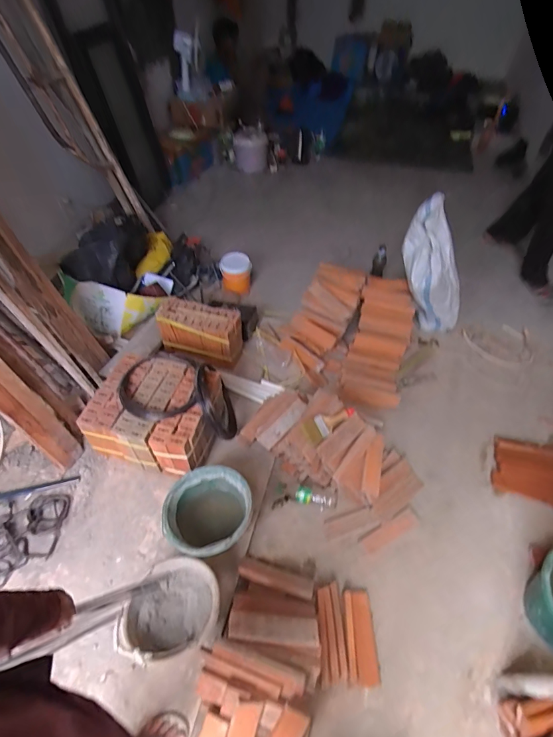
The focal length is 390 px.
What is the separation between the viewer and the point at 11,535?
1.20 metres

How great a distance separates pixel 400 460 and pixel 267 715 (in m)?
0.85

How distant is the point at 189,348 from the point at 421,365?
105.7 centimetres

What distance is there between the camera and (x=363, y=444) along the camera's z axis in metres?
1.32

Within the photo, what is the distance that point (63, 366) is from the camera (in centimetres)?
138.2

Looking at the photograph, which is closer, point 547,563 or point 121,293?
point 547,563

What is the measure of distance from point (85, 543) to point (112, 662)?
1.138ft

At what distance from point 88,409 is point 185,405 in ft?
1.06

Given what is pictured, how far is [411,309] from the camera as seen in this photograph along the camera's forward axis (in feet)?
5.86

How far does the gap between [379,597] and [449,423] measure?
0.77 m

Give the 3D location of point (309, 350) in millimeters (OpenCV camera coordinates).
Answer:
(152, -80, 1775)

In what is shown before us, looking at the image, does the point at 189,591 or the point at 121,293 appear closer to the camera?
the point at 189,591

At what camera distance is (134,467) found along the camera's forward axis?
53.64 inches

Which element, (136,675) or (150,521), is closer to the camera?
(136,675)

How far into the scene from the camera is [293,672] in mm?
927

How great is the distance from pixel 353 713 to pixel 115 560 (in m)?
0.80

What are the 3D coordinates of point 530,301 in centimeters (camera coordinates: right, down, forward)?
(129.4, -33.9, 201.8)

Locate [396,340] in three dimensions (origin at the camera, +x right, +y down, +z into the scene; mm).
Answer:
(532, -119, 1742)

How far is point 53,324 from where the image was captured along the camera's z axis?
1349 millimetres

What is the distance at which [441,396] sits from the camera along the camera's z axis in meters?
1.61

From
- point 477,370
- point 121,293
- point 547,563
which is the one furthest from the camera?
point 477,370

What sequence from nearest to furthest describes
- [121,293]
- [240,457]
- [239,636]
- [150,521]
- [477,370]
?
[239,636] → [150,521] → [240,457] → [121,293] → [477,370]

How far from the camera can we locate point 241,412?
162.7cm
